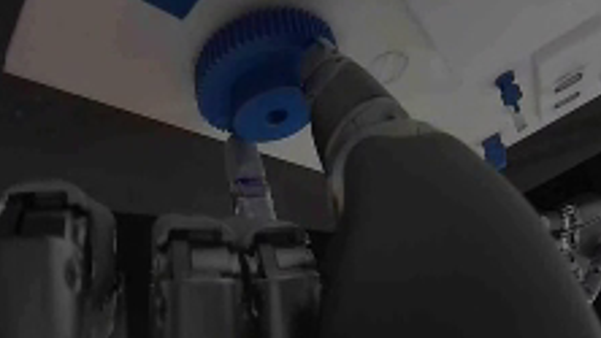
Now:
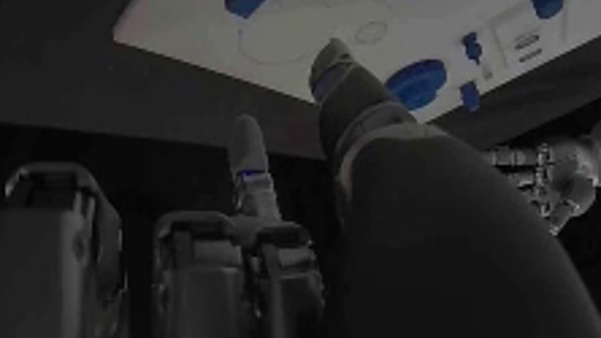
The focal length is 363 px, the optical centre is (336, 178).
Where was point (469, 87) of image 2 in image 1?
[493, 141]
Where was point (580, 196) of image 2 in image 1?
out of view
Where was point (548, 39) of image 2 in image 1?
[589, 78]
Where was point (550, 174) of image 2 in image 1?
[578, 238]
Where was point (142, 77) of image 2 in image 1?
[65, 126]
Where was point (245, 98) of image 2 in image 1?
[213, 160]
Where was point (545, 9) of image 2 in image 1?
out of view
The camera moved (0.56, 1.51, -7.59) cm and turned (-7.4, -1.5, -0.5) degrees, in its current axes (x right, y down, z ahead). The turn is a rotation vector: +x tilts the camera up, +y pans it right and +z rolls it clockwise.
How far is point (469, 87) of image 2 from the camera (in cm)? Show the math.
Match in image 1: (493, 141)
Lens distortion: too large to triangulate
Depth ≈ 38.1 cm
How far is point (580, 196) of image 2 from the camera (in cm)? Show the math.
Match in image 1: out of view, so can't triangulate
Depth ≈ 45.0 cm
